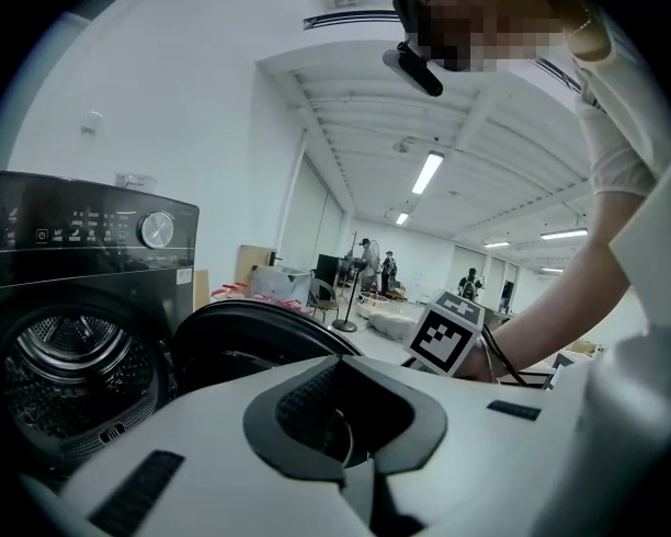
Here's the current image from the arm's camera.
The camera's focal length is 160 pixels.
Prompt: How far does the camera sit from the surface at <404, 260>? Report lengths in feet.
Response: 18.0

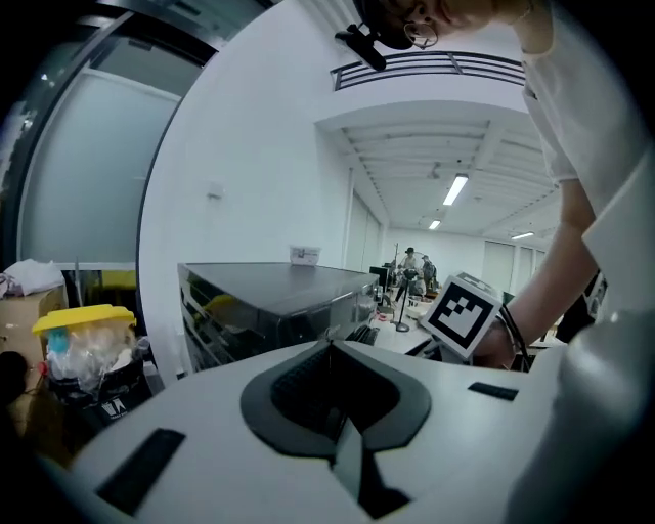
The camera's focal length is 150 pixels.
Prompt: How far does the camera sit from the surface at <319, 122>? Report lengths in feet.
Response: 4.6

